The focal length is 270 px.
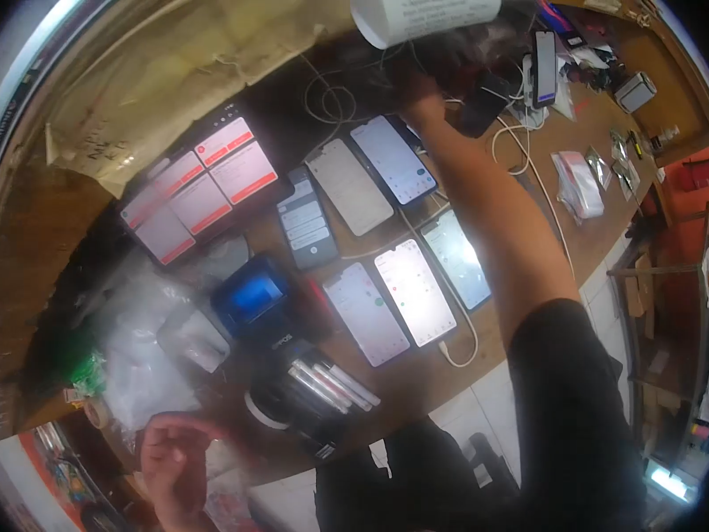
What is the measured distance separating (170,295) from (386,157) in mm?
400

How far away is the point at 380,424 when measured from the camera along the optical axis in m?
0.409

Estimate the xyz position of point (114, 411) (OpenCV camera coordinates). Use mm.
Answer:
(-649, 398, 433)

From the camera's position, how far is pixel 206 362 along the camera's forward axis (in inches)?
15.88

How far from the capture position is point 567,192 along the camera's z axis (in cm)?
41.9

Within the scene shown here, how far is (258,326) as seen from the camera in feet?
1.359

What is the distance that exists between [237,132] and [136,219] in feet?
0.655

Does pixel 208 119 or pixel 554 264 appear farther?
pixel 208 119

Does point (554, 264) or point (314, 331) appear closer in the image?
point (554, 264)

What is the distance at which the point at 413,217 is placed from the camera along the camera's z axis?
1.372 feet

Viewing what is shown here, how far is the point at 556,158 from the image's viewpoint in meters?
0.423

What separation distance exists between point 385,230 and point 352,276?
8.8 cm

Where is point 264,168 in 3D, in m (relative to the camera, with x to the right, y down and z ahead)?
(-0.118, -0.128, 0.327)

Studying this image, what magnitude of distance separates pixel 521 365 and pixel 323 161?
396mm

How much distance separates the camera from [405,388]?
41.1 centimetres

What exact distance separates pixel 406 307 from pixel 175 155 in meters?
0.399

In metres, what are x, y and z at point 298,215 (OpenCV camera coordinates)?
(-0.087, -0.080, 0.416)

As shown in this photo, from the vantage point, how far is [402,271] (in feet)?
1.355

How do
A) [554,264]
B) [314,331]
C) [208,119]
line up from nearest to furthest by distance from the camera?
[554,264]
[208,119]
[314,331]

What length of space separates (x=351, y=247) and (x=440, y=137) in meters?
0.209

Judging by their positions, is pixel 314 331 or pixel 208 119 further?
pixel 314 331

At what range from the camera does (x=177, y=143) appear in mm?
268

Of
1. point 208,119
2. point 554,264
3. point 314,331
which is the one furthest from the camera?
point 314,331
